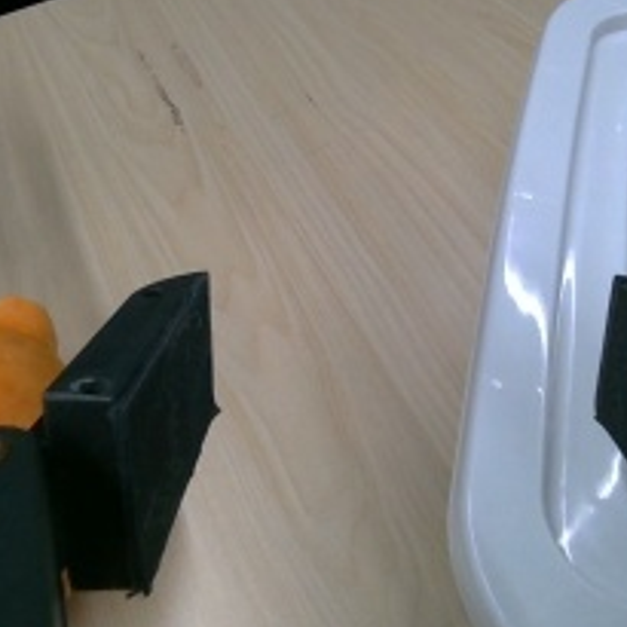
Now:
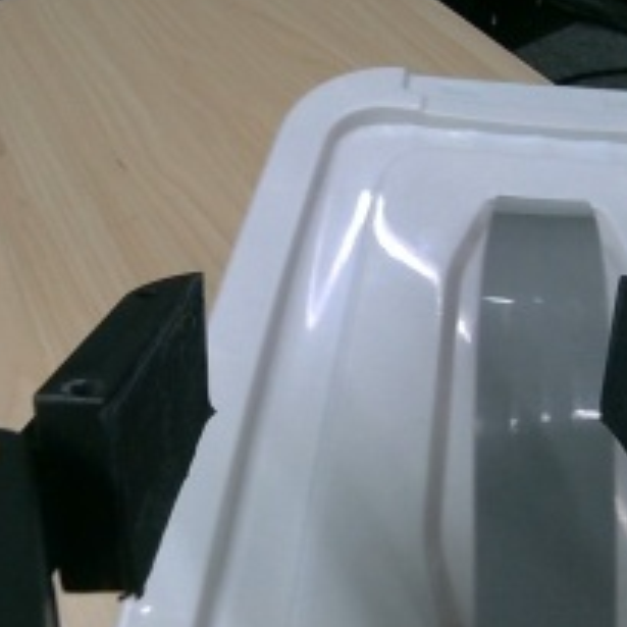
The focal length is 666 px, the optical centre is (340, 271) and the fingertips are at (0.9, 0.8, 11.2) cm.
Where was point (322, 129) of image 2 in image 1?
[586, 31]
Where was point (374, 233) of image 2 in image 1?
out of view
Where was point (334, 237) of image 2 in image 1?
[606, 120]
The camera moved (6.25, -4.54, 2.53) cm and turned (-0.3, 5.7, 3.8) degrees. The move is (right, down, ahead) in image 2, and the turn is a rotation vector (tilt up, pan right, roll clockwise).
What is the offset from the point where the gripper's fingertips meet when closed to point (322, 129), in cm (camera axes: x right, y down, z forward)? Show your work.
Match in image 1: (586, 31)
Lens distortion: small
With the camera's turn undone = (586, 31) rotated by (0.3, -5.7, -3.8) degrees = (498, 21)
Parallax in x = 498 - 322 = 176 px
Pixels from centre = 498 - 340 = 158 px
Depth = (focal length * move right - pixels from centre * move ahead) / parallax = (666 * 6.25 - 158 * 2.53) / 176 = (4162.5 - 399.74) / 176 = 3762.76 / 176 = 21.4 cm
Right of the camera = (x - centre x) * depth / focal length = (322 - 340) * 21.4 / 666 = -0.6 cm
Down from the camera = (y - centre y) * depth / focal length = (129 - 271) * 21.4 / 666 = -4.6 cm
From the fingertips = (right, down, depth) - fingertips = (-0.6, -4.6, 21.4) - (0.9, 0.8, 11.2) = (-1.5, -5.4, 10.2) cm
Would the fingertips close on that exact spot? no
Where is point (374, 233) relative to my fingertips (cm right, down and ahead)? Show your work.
Match in image 1: out of view, so can't triangulate
Estimated depth ≈ 19.8 cm
Right of the camera = (x - centre x) * depth / focal length = (374 - 340) * 19.8 / 666 = 1.0 cm
Down from the camera = (y - centre y) * depth / focal length = (233 - 271) * 19.8 / 666 = -1.1 cm
From the fingertips = (right, down, depth) - fingertips = (1.0, -1.1, 19.8) - (0.9, 0.8, 11.2) = (0.1, -1.9, 8.6) cm
Would the fingertips close on that exact spot? no
